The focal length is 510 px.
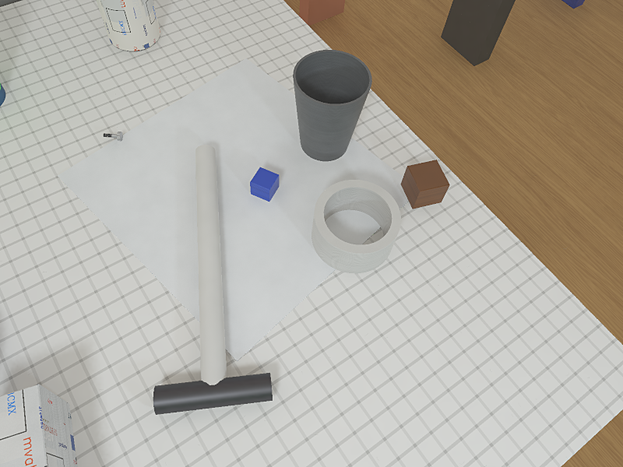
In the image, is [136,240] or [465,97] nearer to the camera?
[136,240]

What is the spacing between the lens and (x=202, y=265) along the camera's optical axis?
0.55 metres

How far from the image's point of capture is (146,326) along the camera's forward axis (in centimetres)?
54.0

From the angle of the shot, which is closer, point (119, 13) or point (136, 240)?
point (136, 240)

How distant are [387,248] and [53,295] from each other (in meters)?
0.36

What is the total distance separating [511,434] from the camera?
1.664 ft

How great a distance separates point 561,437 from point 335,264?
286 millimetres

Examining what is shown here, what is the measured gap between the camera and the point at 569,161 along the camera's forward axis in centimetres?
177.0

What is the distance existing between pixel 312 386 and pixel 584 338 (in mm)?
304

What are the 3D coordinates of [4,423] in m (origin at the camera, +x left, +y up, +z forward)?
(0.247, -0.153, 0.413)

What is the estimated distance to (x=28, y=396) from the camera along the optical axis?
42.5 centimetres

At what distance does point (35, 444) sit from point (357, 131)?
0.51 meters

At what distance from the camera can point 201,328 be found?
0.52 m

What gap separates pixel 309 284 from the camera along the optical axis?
57.4cm

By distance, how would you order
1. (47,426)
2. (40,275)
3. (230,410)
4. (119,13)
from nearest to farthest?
(47,426) < (230,410) < (40,275) < (119,13)

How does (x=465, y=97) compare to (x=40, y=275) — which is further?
(x=465, y=97)

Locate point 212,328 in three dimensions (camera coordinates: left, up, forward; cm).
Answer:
(9.9, -9.6, 51.5)

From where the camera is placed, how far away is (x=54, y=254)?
57.5 cm

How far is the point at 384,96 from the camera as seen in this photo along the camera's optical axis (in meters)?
1.87

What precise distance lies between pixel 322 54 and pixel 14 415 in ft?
1.57

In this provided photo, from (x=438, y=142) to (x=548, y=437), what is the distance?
4.539 feet

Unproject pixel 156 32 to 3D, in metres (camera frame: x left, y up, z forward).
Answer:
(0.225, 0.292, 0.744)

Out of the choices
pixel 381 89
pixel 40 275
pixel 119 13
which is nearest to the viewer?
pixel 40 275
